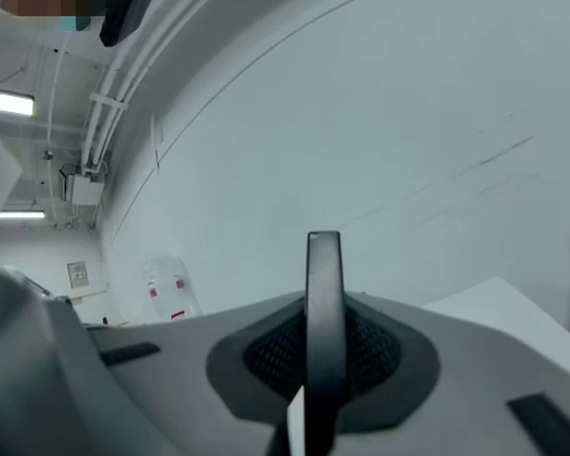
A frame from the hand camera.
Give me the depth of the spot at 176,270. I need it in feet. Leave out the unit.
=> 4.6
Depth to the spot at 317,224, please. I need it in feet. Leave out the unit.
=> 2.6
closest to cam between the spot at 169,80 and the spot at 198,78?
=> spot at 198,78
